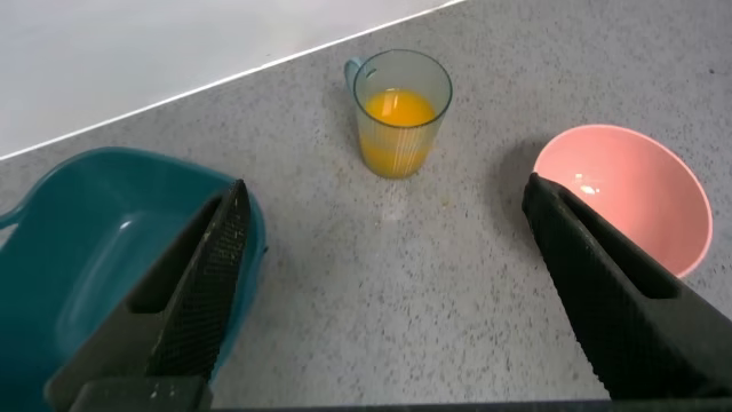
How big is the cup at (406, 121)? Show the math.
Real size ≈ 11.3 cm
Edges: (391, 51), (417, 169)
Size in pixels = √((417 - 391)² + (169 - 51)²) = 121 px
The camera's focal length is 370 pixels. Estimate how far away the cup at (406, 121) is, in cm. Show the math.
Depth = focal length · real size / size in pixels = 370 · 11.3 / 121 = 34.6 cm
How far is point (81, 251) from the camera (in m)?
0.349
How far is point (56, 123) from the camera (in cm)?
40.5
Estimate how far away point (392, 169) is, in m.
0.370
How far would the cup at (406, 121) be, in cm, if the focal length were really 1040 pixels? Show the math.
Depth = focal length · real size / size in pixels = 1040 · 11.3 / 121 = 97.1 cm
